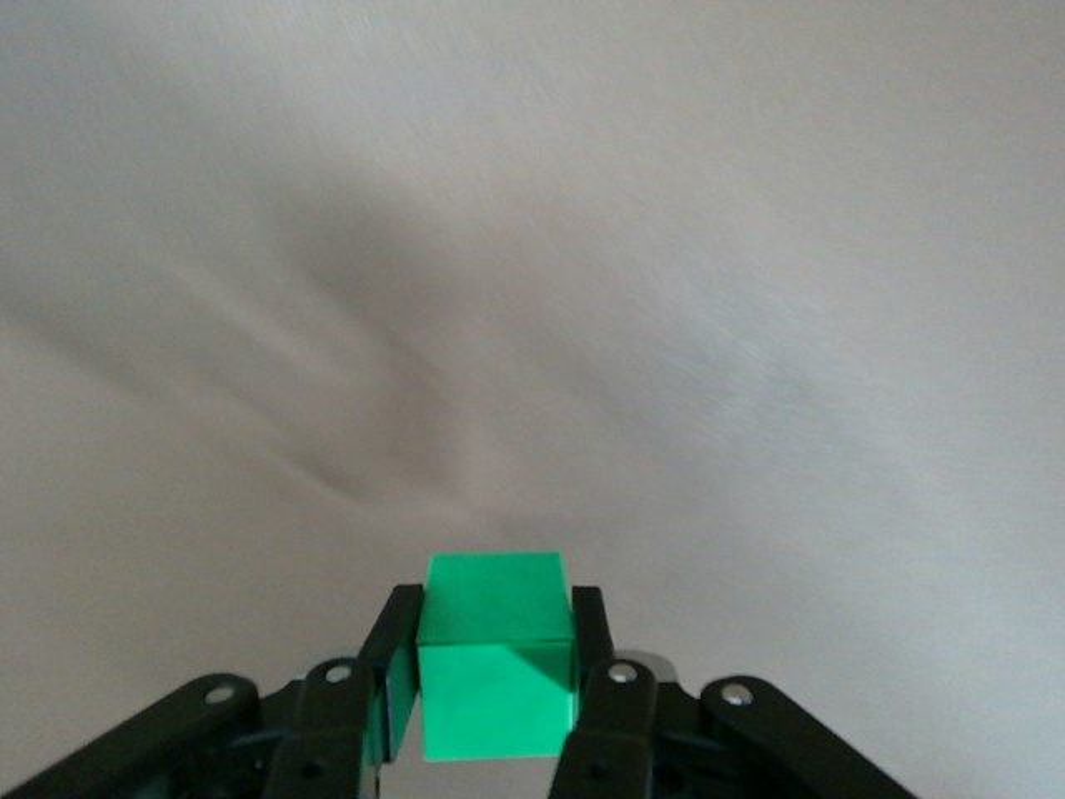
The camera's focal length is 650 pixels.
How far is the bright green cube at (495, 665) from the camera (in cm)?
14.7
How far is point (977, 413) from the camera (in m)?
0.220
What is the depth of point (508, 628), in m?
0.141
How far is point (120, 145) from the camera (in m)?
0.160
